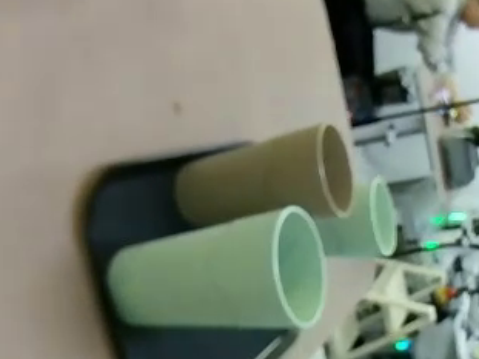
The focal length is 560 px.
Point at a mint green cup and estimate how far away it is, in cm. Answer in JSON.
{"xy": [251, 271], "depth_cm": 32.8}
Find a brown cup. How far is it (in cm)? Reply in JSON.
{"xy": [301, 168], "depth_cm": 38.9}
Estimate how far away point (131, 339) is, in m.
0.408
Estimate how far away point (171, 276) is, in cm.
35.7
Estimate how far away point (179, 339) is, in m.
0.467
